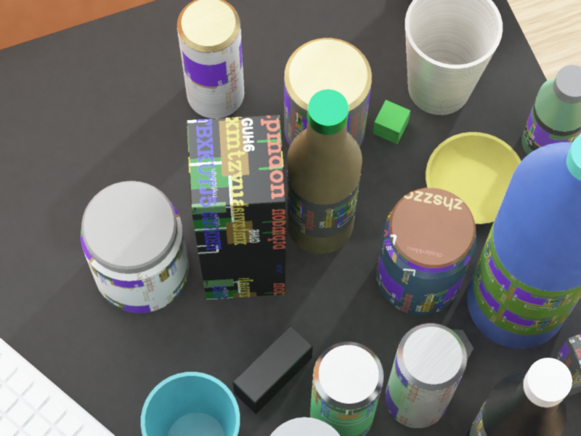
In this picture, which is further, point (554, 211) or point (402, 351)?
point (402, 351)

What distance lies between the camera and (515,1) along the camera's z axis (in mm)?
2052

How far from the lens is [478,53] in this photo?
1209 millimetres

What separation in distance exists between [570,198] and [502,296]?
0.173m

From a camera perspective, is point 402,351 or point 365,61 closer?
point 402,351

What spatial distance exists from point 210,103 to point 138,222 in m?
0.172

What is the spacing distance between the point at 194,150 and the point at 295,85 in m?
0.166

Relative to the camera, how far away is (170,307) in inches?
46.14

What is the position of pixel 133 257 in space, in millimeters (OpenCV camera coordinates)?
(-125, 32, 1070)

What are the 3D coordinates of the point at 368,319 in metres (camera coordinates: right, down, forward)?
(0.068, 0.088, 1.169)

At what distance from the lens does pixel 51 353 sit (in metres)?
1.156

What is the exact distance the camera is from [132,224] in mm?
1081

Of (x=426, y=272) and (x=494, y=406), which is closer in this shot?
(x=494, y=406)

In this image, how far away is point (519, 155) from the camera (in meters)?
1.228

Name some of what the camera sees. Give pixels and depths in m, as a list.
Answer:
- bowl (473,171): 1.217 m

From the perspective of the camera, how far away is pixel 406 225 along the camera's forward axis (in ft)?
3.518

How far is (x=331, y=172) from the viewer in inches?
41.16

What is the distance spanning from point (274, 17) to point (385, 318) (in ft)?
1.034
